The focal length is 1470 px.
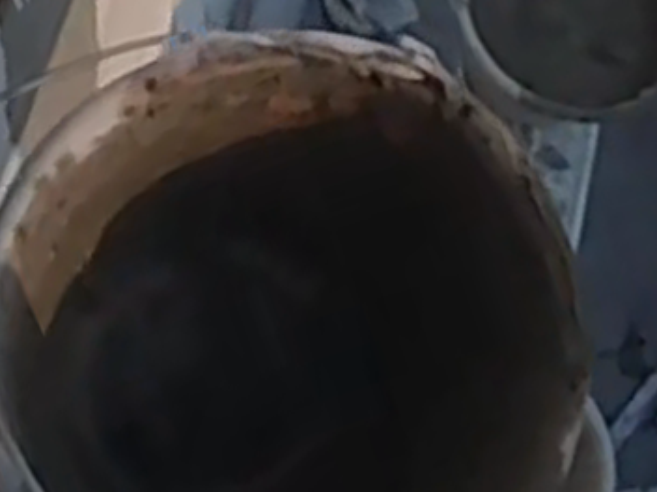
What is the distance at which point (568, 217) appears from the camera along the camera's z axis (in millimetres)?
1686

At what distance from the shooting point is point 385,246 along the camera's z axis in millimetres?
771

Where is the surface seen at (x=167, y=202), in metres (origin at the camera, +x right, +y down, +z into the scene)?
(-0.080, -0.022, 0.726)

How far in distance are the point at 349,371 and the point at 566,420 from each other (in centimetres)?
19.7

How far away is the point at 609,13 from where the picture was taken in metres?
1.615

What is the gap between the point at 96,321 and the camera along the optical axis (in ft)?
2.304

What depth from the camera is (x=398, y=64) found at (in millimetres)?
604

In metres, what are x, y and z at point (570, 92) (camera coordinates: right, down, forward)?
(0.252, -0.162, 1.588)

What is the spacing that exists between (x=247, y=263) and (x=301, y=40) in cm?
18.9

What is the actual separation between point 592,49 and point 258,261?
3.052 ft

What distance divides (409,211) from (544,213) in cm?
16.9

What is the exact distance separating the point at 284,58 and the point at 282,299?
0.662 feet

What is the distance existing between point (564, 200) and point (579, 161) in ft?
0.239

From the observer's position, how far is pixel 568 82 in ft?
5.212

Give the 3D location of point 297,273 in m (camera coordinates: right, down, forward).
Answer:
(-0.016, 0.014, 0.772)

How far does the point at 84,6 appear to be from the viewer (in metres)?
0.981

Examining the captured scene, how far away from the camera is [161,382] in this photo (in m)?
0.726

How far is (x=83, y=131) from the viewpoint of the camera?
22.55 inches
